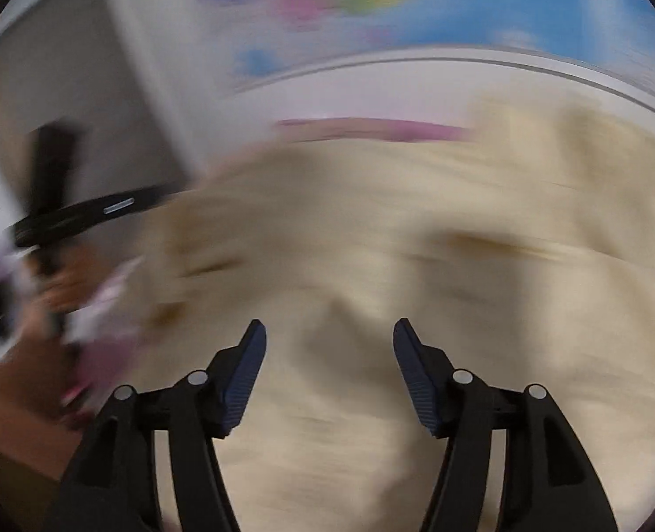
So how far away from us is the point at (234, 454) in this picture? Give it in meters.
0.120 meters
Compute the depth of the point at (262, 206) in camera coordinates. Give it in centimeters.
24.7 centimeters
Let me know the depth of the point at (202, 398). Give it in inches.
2.8 inches
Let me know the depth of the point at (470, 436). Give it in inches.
2.1 inches
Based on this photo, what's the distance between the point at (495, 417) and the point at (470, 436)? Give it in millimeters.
20 millimeters
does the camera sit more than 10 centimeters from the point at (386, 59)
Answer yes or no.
Yes
